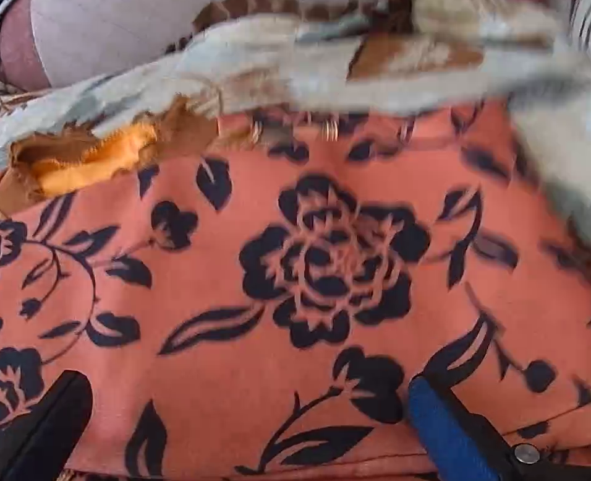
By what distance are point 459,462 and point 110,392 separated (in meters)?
0.11

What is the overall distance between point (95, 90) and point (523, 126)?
0.39m

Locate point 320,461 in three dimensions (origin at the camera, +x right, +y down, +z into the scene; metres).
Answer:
(0.009, 0.062, 0.095)

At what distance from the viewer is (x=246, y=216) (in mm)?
156

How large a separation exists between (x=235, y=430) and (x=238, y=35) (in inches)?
14.75

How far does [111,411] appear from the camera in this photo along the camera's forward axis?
4.21 inches

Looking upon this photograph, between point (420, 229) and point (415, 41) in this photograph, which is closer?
point (420, 229)

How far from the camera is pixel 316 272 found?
14.0cm

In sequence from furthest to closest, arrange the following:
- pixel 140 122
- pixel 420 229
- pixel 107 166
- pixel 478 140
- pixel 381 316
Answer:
pixel 140 122 → pixel 107 166 → pixel 478 140 → pixel 420 229 → pixel 381 316

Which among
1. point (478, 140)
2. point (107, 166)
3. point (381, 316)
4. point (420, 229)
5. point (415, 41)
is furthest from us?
point (415, 41)

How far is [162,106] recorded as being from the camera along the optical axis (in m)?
0.28

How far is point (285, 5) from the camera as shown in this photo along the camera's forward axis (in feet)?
1.12

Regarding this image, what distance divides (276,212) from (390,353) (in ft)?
0.24

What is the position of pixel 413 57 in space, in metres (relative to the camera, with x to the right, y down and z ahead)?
(0.114, -0.170, 0.316)

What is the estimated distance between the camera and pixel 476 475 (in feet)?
0.22

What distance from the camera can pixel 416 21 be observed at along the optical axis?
0.33 metres

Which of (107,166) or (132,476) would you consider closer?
(132,476)

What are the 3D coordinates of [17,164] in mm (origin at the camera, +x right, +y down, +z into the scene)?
(-178, -53, 196)

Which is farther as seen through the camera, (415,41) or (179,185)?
(415,41)

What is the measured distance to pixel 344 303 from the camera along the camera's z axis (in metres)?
0.13

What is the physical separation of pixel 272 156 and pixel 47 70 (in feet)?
1.37

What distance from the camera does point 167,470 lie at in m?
0.10

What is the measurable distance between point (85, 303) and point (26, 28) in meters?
0.47
